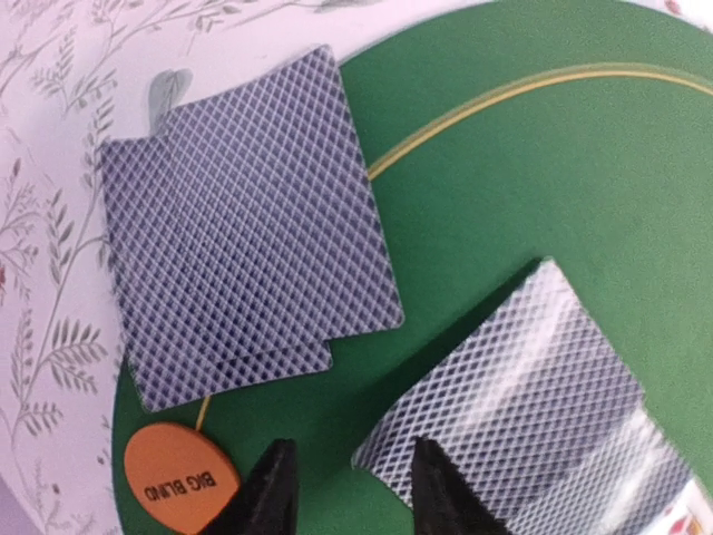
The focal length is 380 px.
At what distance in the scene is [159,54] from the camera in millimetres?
119

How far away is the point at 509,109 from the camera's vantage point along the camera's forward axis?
0.108 m

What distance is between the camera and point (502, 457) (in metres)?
0.103

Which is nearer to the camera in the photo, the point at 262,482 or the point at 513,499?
the point at 262,482

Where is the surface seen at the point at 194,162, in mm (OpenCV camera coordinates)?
(-49, -31, 108)

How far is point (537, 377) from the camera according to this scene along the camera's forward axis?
0.103 m

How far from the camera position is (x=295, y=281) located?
0.340 ft

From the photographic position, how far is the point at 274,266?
0.105 m

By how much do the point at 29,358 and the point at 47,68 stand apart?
0.448 feet

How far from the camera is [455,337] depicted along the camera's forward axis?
0.108 metres

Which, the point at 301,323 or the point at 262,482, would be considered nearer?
the point at 262,482

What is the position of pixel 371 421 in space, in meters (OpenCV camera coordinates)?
(0.006, 0.049, 0.110)

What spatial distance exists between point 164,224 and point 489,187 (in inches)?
3.91

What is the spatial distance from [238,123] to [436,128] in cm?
6.1

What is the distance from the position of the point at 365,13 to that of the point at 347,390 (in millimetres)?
126

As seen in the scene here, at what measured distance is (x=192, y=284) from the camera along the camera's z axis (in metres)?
0.105

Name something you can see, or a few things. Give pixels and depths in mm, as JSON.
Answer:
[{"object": "orange BIG BLIND token", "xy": [179, 483], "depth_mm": 111}]

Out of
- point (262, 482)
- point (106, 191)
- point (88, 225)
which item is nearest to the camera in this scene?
point (262, 482)
